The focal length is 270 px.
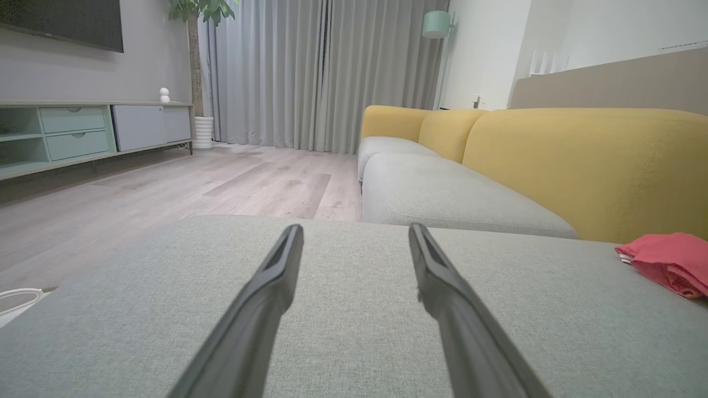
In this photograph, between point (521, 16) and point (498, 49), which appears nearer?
point (521, 16)

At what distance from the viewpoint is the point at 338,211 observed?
1.60 metres

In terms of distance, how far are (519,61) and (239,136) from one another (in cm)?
331.2

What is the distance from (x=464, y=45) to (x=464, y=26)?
0.22 metres

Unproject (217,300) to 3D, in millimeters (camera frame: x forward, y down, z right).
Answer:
(273, 92, -139)

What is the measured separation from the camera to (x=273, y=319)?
0.07m

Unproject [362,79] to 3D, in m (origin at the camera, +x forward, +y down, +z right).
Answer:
(3.486, -1.708, 0.104)

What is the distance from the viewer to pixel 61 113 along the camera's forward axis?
1412 millimetres

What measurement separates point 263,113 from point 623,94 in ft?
11.71

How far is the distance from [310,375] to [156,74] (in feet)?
10.88

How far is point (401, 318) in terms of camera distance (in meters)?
0.27

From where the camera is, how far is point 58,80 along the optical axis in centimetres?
163.9

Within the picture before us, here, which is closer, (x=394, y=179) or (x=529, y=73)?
(x=394, y=179)

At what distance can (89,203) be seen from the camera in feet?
4.49

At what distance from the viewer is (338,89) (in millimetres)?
3530

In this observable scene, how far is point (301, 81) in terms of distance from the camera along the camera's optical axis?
137.68 inches

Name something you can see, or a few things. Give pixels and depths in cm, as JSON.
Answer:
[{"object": "low TV cabinet", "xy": [83, 132], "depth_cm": 156.1}]

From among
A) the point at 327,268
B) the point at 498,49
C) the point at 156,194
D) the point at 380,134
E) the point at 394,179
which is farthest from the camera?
the point at 380,134
